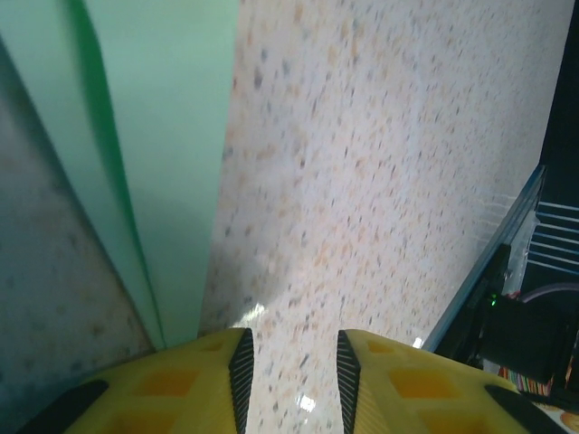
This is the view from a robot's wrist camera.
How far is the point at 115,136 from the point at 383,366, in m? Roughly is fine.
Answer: Roughly 0.07 m
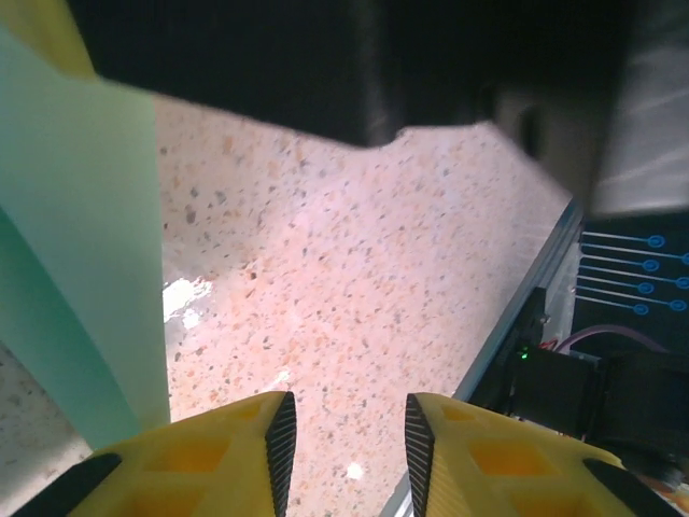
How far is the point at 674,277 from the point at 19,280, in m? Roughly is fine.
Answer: Roughly 0.68 m
